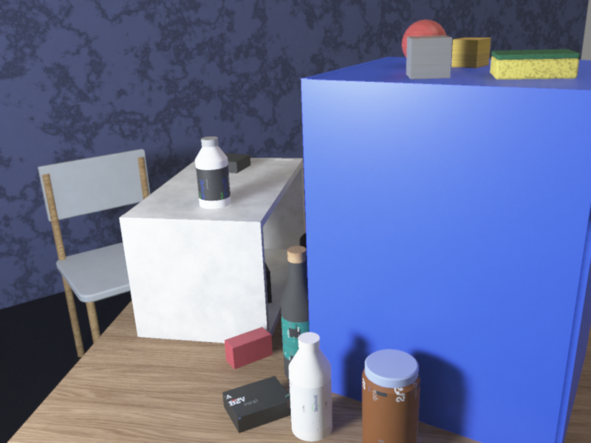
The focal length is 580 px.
* **pixel (x=241, y=403) depth (from camera):** 89.2 centimeters
* **3D distance between the jar at (x=390, y=398) and the cube at (x=428, y=57):** 44.1 centimeters
* **pixel (x=185, y=396) observed depth:** 96.1 centimeters
* **the jar at (x=390, y=398) range from camera:** 75.5 centimeters
